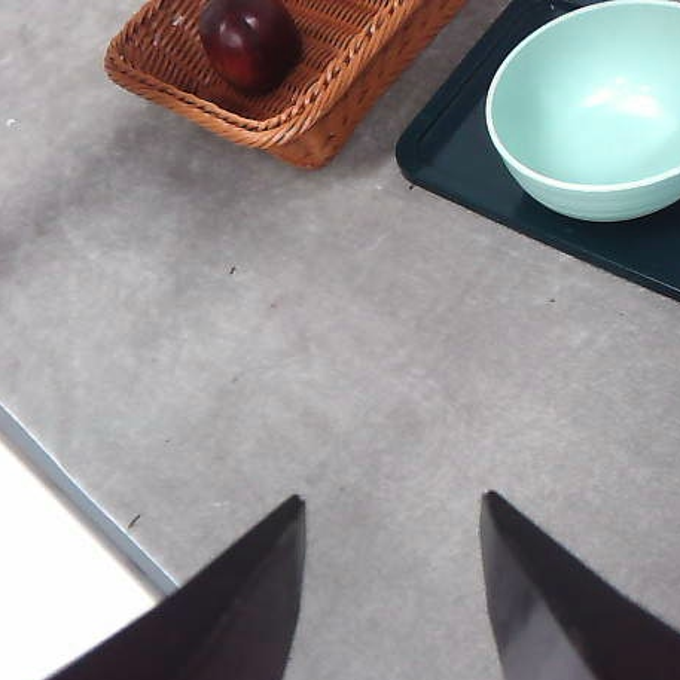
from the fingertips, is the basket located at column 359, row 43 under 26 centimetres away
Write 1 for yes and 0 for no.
0
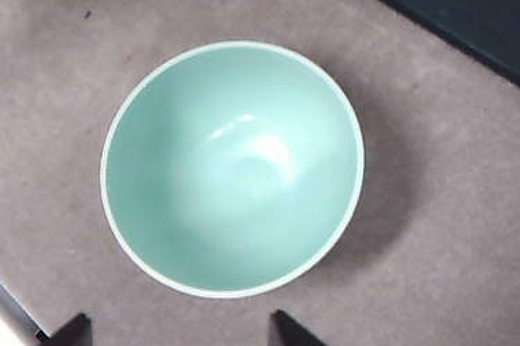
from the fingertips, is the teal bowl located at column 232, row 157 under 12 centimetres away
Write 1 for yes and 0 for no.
0
